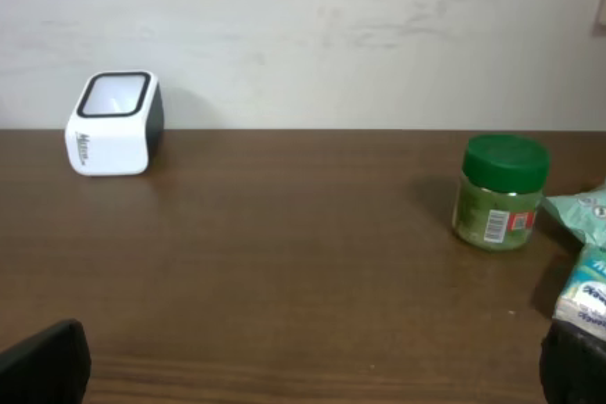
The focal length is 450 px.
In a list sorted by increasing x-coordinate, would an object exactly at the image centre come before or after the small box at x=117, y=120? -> after
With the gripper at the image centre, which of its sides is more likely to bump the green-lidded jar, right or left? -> right
